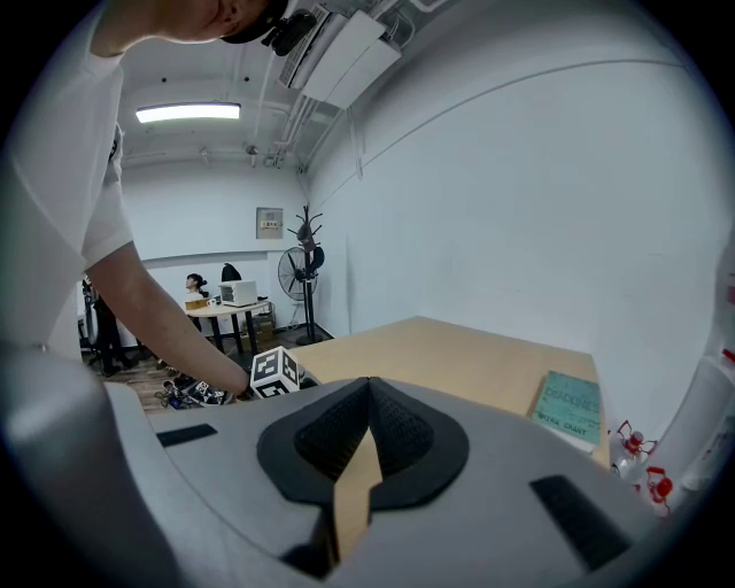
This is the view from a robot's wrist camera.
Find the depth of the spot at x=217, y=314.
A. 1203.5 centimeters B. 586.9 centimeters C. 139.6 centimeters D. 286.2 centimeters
C
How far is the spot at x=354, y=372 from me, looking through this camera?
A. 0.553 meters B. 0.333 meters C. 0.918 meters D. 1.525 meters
A
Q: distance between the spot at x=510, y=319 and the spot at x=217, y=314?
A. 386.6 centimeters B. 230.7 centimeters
B
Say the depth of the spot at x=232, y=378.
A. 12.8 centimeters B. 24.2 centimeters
B
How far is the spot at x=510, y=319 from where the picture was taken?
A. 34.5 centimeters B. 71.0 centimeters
B
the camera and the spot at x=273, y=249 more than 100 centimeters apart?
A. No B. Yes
B
